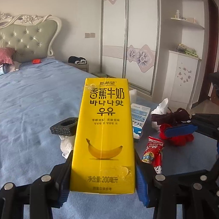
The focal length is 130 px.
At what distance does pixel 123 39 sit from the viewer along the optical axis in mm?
1765

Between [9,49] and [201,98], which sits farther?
[201,98]

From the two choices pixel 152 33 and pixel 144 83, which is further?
pixel 144 83

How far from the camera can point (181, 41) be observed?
1.498 m

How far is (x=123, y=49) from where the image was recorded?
184.2 centimetres

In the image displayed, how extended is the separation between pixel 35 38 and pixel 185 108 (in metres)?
2.324

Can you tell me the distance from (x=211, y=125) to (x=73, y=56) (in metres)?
2.244

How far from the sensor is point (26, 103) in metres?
0.429

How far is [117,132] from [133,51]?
185.0cm

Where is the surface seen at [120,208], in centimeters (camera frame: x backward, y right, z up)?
(-13.8, 1.6, -13.0)

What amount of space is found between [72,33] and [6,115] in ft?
6.574

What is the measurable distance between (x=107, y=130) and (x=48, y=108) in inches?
13.71

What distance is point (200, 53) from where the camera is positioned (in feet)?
4.402

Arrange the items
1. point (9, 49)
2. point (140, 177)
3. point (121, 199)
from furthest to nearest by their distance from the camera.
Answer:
1. point (9, 49)
2. point (121, 199)
3. point (140, 177)

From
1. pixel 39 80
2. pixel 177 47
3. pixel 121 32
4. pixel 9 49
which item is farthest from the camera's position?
pixel 121 32

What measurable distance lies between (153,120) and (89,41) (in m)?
2.247

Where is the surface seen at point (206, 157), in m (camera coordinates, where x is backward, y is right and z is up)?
(-0.217, 0.213, -0.098)

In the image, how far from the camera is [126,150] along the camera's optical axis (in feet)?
0.309

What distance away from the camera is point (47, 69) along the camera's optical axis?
97.6cm

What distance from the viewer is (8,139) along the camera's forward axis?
24.9cm

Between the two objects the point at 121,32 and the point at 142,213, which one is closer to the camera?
the point at 142,213

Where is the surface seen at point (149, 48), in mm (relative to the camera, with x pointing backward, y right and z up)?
(-1483, 502, 766)

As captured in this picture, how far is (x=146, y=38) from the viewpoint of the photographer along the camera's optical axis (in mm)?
1465
